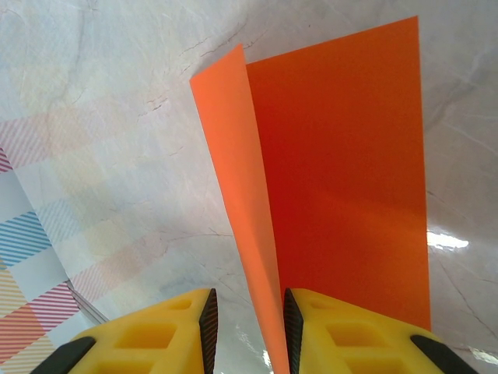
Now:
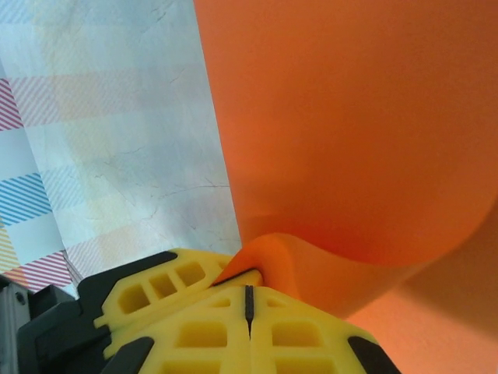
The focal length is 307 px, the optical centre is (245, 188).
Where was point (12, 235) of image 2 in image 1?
[15, 275]
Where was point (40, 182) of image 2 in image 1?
[37, 220]
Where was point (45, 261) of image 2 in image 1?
[51, 294]
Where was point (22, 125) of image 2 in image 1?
[10, 168]
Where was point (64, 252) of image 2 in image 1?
[68, 282]
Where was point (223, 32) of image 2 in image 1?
[213, 127]
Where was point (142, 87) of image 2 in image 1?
[143, 155]
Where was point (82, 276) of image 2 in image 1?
[91, 304]
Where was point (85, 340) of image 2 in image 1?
moved
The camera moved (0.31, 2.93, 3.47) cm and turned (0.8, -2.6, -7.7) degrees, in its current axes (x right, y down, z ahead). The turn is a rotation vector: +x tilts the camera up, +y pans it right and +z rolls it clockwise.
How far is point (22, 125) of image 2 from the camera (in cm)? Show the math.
In image 1: (10, 168)
Lens distortion: small
With the camera's turn undone = (10, 168) rotated by (-0.8, 2.6, 7.7) degrees = (36, 144)
Disparity in y = 144 - 125 = 19 px
Pixels from centre = 144 - 188 = -44 px
Depth = (focal length · move down - pixels from centre · move ahead) / disparity = (307 · 2.93 - (-44) · 3.47) / 19 = (899.51 - (-152.68)) / 19 = 1052.19 / 19 = 55.4 cm
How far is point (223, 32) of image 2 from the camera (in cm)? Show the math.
In image 1: (213, 127)
Lens distortion: small
With the camera's turn undone = (213, 127) rotated by (-0.8, 2.6, 7.7) degrees = (235, 129)
Disparity in y = 129 - 32 = 97 px
Pixels from centre = 129 - 188 = -59 px
Depth = (focal length · move down - pixels from centre · move ahead) / disparity = (307 · 2.93 - (-59) · 3.47) / 97 = (899.51 - (-204.73)) / 97 = 1104.24 / 97 = 11.4 cm
